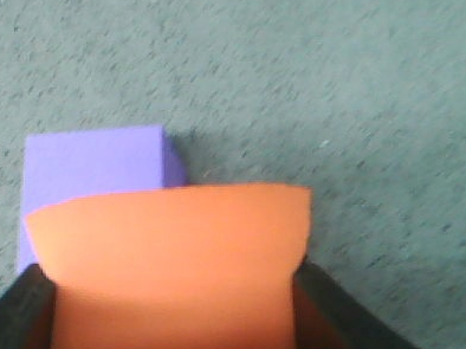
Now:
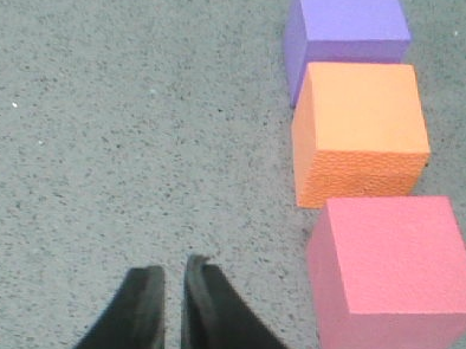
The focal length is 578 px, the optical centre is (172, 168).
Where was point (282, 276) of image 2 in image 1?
out of view
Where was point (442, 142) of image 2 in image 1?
out of view
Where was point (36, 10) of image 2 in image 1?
out of view
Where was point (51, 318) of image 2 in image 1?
out of view
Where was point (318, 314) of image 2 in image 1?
out of view
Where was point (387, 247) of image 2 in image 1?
out of view
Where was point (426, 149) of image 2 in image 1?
out of view
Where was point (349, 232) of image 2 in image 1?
out of view
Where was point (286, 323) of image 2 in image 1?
out of view
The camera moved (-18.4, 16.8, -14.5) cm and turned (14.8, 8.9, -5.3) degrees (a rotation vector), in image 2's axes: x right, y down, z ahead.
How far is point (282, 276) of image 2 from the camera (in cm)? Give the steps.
Same point in image 1: out of view, so can't triangulate
Depth by eye: about 32.5 cm
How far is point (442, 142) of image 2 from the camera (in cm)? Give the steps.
Same point in image 1: out of view, so can't triangulate
Depth by eye: about 37.7 cm
